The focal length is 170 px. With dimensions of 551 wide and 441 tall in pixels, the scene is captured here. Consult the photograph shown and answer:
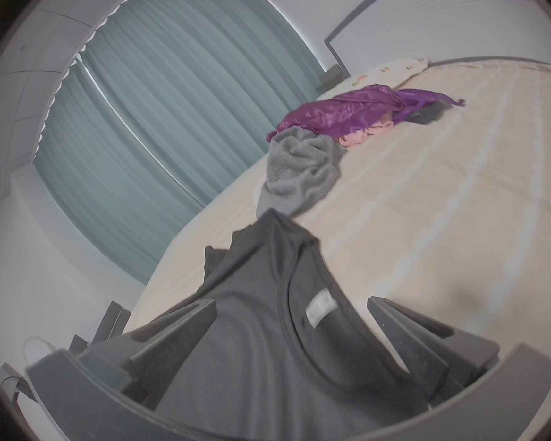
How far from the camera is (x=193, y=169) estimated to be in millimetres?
1408

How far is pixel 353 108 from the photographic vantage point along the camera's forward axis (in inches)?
12.28

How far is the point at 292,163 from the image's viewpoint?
0.273 metres

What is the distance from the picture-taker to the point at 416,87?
0.341m

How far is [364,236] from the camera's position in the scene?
162 mm

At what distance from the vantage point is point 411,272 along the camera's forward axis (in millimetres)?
106

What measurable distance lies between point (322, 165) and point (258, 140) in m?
1.280

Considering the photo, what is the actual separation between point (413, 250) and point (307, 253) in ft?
0.380

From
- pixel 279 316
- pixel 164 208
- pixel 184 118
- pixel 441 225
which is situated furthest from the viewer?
pixel 164 208

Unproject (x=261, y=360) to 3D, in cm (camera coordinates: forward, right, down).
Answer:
(12.9, -1.5, 13.3)

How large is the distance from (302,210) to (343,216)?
0.078m

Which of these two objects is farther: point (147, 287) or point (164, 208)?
point (164, 208)

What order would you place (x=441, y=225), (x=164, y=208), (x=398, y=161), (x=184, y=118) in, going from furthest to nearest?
(x=164, y=208) > (x=184, y=118) > (x=398, y=161) > (x=441, y=225)

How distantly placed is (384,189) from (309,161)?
0.128 m

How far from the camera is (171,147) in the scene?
50.46 inches

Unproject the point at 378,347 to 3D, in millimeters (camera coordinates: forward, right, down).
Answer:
(87, 71, 90)

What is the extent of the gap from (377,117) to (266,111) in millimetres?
1239

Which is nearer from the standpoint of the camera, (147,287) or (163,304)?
(163,304)

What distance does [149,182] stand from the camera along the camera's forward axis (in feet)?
4.551

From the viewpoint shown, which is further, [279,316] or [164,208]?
[164,208]

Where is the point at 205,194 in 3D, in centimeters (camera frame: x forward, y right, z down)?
(153.1, -67.9, -24.8)

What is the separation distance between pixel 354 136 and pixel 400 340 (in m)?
0.390

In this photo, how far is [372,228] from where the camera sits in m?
0.161
